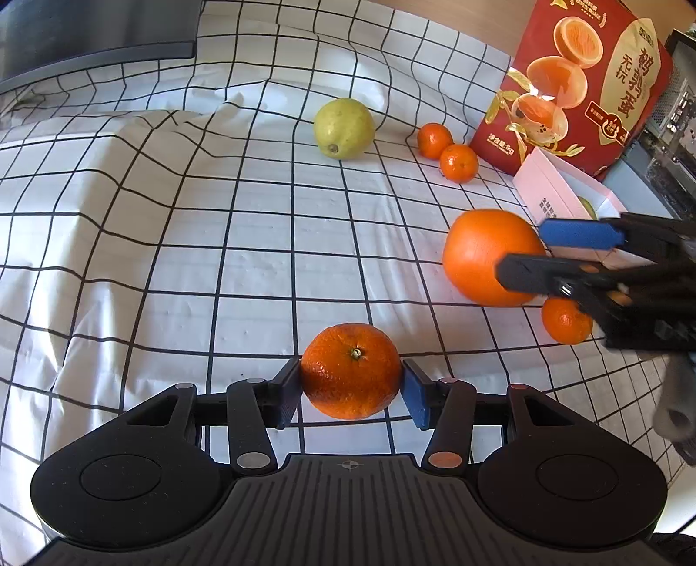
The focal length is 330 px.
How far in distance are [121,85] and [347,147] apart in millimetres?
296

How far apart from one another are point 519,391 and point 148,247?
0.734ft

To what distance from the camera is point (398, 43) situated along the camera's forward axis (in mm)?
335

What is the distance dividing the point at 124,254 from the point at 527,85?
472mm

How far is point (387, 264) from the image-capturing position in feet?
0.776

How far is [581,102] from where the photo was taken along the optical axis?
11.70 inches

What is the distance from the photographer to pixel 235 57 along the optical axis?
0.287 meters

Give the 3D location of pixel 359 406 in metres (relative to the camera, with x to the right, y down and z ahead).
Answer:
(0.005, 0.047, 0.125)

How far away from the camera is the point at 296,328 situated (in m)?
0.188

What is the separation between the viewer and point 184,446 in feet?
0.199

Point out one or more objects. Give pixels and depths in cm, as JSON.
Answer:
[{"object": "black grid", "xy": [173, 261], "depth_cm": 19.2}, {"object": "red carton", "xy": [577, 82], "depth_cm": 27.9}, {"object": "yellow-green lemon-like fruit", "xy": [343, 128], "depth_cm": 27.0}, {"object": "mandarin", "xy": [350, 369], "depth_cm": 12.6}]

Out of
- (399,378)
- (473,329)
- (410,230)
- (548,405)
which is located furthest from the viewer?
(410,230)

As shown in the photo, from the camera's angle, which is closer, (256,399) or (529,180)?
(256,399)

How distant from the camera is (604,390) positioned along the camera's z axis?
0.717 feet

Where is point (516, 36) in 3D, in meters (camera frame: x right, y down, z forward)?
(0.243, -0.364, 0.319)

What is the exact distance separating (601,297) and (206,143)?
12.42 inches

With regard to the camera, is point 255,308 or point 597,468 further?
point 255,308

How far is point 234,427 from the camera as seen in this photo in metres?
0.071
